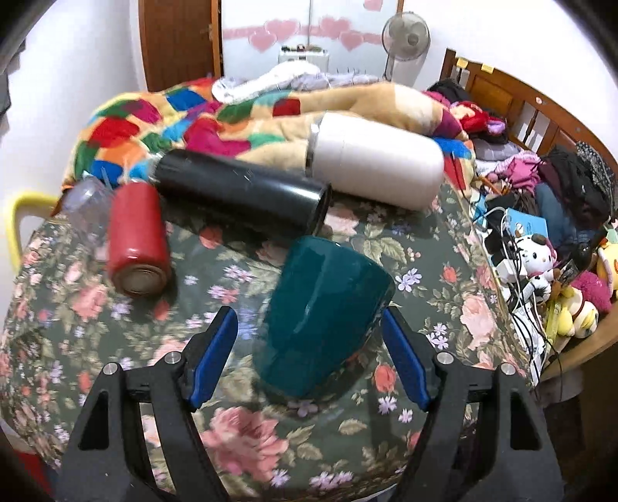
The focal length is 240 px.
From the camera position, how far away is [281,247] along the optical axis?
220mm

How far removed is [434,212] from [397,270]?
109 millimetres

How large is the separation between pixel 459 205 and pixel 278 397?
0.39m

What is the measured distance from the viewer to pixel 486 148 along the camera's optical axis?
2.461 feet

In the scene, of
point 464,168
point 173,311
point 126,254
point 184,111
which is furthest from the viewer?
point 184,111

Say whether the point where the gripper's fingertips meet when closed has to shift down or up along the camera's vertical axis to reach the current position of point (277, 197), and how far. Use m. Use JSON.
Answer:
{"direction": "up", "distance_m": 0.074}

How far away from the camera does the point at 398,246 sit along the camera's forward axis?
227 mm

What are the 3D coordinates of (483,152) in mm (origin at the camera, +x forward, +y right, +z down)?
(754, 743, -413)

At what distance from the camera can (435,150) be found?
20.1 cm

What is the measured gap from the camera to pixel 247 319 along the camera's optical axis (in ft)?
0.58

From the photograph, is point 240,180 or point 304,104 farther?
point 304,104

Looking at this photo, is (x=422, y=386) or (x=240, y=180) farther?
(x=240, y=180)

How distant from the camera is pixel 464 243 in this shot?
31.4cm

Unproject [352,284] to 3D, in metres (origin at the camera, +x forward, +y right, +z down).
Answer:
(0.111, 0.020, 0.017)

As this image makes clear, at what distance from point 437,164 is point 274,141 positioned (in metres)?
0.42

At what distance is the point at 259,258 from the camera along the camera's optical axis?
212 mm

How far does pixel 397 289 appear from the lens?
199mm

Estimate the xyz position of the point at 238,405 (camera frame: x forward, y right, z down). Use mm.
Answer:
(137, -51, 112)

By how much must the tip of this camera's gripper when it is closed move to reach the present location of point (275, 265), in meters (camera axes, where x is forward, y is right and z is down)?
(0.078, -0.030, -0.020)

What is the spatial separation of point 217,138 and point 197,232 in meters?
0.39

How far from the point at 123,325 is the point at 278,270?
0.16 meters

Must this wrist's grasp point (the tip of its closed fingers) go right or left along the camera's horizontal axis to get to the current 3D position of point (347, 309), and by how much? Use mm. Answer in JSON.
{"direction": "right", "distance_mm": 18}

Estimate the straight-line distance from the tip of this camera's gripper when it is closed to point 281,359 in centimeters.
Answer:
3.2

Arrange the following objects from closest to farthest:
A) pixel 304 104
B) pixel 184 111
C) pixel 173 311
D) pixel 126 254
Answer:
1. pixel 126 254
2. pixel 173 311
3. pixel 304 104
4. pixel 184 111

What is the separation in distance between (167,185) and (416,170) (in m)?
0.25

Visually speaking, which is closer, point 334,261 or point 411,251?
point 334,261

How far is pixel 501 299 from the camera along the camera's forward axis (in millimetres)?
267
